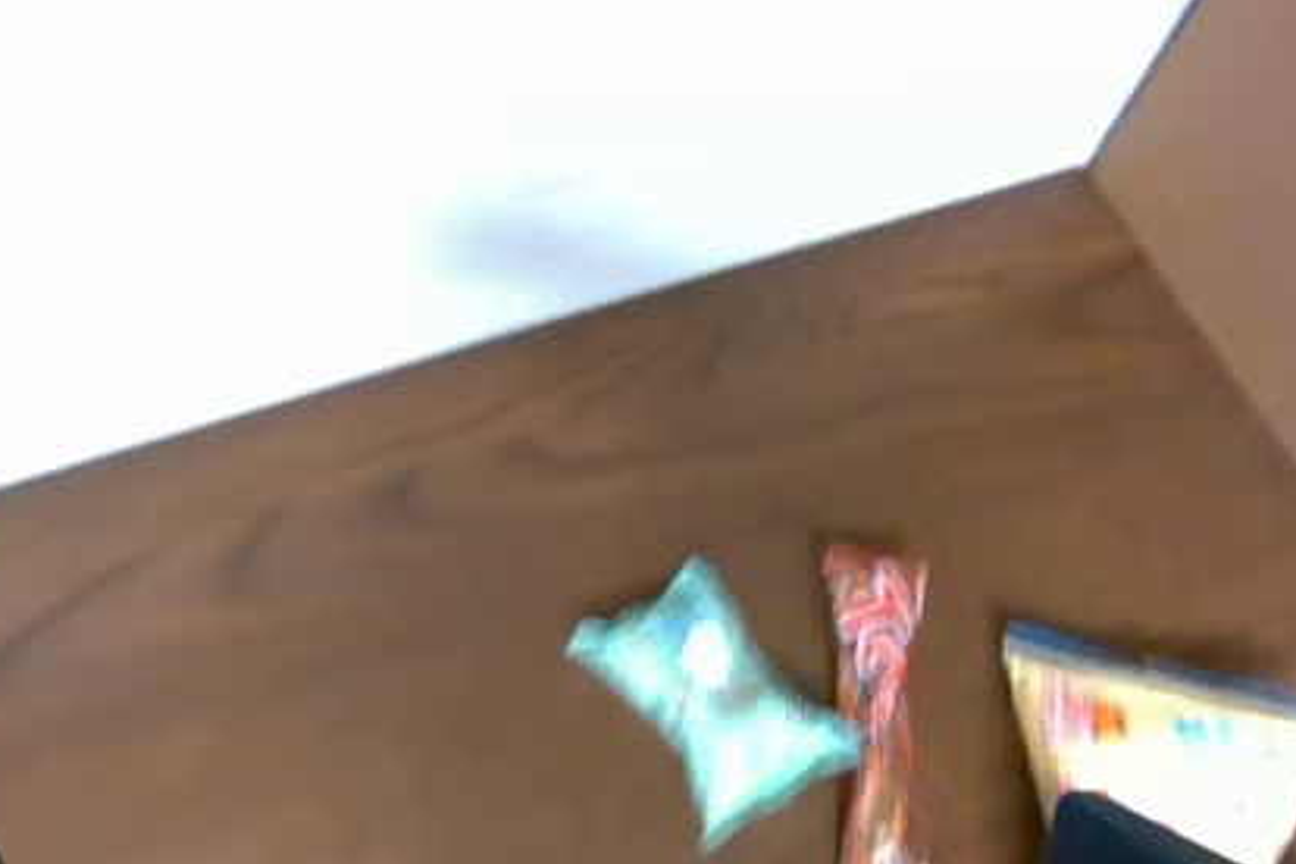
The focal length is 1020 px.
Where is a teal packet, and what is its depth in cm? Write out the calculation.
Pixel: (677, 658)
Opposite edges: (651, 601), (787, 800)
Size in the image = √((787 − 651)² + (800 − 601)²) = 241 px
Real size ≈ 11.0 cm
Distance from the camera = focal length × real size / size in the image = 1020 × 11.0 / 241 = 46.6 cm
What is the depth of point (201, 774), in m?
0.498
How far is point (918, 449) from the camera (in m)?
0.547
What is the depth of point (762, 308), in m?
0.587
